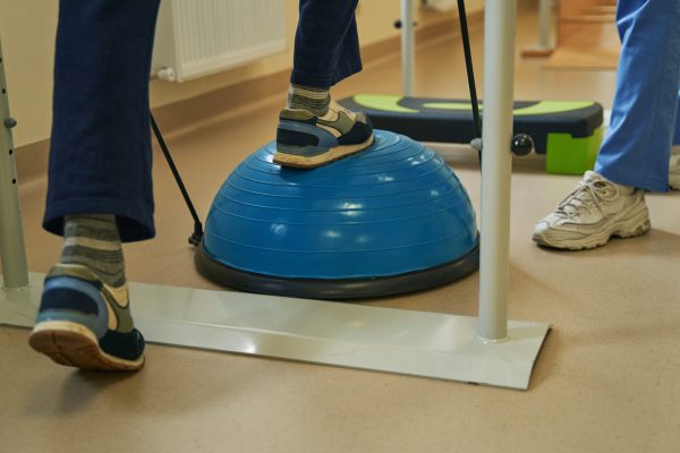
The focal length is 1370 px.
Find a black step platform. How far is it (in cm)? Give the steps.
Location: (529, 119)
Edges: (339, 101), (600, 137)
Size in pixels = √((600 − 339)² + (137 − 101)²) = 263 px
True size ≈ 71.8 cm
Depth = focal length × true size / size in pixels = 1370 × 71.8 / 263 = 374.0 cm
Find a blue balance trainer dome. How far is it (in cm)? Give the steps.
Location: (341, 225)
Edges: (203, 237), (473, 216)
Size in pixels = √((473 − 203)² + (237 − 216)²) = 271 px
True size ≈ 53.6 cm
Depth = focal length × true size / size in pixels = 1370 × 53.6 / 271 = 271.0 cm
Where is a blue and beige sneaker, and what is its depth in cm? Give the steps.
Location: (86, 322)
Edges: (44, 285), (138, 368)
Size in pixels = √((138 − 44)² + (368 − 285)²) = 125 px
True size ≈ 20.4 cm
Depth = focal length × true size / size in pixels = 1370 × 20.4 / 125 = 223.6 cm
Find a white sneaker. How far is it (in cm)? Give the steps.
Location: (594, 215)
Edges: (534, 233), (644, 201)
Size in pixels = √((644 − 534)² + (233 − 201)²) = 115 px
True size ≈ 25.1 cm
Depth = focal length × true size / size in pixels = 1370 × 25.1 / 115 = 299.0 cm
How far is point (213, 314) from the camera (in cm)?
260.1
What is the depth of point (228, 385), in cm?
238.1
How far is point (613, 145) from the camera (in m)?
2.96
